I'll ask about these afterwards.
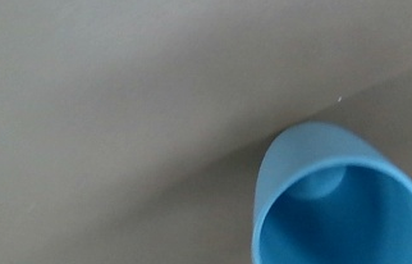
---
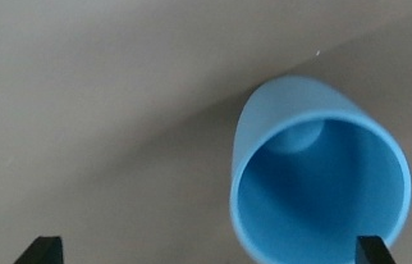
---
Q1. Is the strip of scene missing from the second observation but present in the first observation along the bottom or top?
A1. Top.

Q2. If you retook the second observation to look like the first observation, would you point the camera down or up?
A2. Up.

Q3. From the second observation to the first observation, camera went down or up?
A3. Up.

